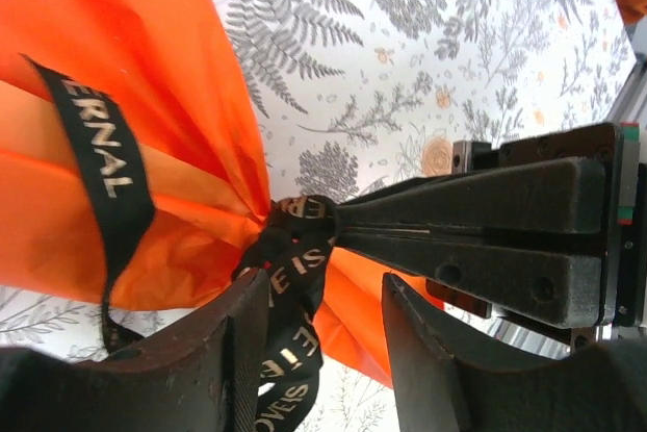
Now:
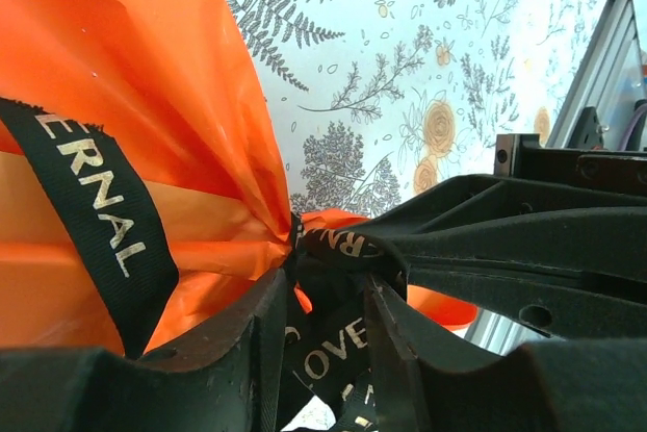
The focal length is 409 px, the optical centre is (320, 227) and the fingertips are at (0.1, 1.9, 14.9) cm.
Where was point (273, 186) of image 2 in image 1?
[254, 172]
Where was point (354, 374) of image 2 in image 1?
[288, 311]
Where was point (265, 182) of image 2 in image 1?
[248, 168]
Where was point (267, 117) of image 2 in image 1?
[253, 116]
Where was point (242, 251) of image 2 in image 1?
[220, 216]
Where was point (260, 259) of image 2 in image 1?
[237, 229]
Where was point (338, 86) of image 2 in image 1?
[336, 113]
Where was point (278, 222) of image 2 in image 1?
[258, 204]
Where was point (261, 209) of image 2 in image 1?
[241, 189]
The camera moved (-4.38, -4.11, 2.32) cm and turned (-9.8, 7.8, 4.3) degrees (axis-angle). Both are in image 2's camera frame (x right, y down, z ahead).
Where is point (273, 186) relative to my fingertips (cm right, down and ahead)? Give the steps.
Same point in image 1: (254, 172)
Lens distortion: small
Without the rotation = (254, 172) rotated by (9.8, -7.8, -4.3) degrees = (184, 103)
Disparity in x = 184 - 273 = -89 px
Pixels from centre = 184 - 320 = -136 px
Depth = (focal length * move right - pixels from centre * move ahead) / disparity = (409 * (-4.38) - (-136) * 2.32) / (-89) = (-1791.42 - (-315.52)) / (-89) = -1475.9 / (-89) = 16.6 cm
Right of the camera = (x - centre x) * depth / focal length = (273 - 320) * 16.6 / 409 = -1.9 cm
Down from the camera = (y - centre y) * depth / focal length = (186 - 227) * 16.6 / 409 = -1.7 cm
Offset = (right, down, depth) - fingertips = (-1.9, -1.7, 16.6) - (0.1, 1.9, 14.9) = (-2.0, -3.6, 1.7) cm
Would the fingertips close on that exact spot? no
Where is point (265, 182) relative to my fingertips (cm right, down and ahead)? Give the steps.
Same point in image 1: (248, 168)
Lens distortion: small
Without the rotation = (248, 168) rotated by (9.8, -7.8, -4.3) degrees = (177, 99)
Disparity in x = 177 - 265 = -88 px
Pixels from centre = 177 - 320 = -143 px
Depth = (focal length * move right - pixels from centre * move ahead) / disparity = (409 * (-4.38) - (-143) * 2.32) / (-88) = (-1791.42 - (-331.76)) / (-88) = -1459.66 / (-88) = 16.6 cm
Right of the camera = (x - centre x) * depth / focal length = (265 - 320) * 16.6 / 409 = -2.2 cm
Down from the camera = (y - centre y) * depth / focal length = (182 - 227) * 16.6 / 409 = -1.8 cm
Offset = (right, down, depth) - fingertips = (-2.2, -1.8, 16.6) - (0.1, 1.9, 14.9) = (-2.3, -3.7, 1.7) cm
Would the fingertips close on that exact spot? no
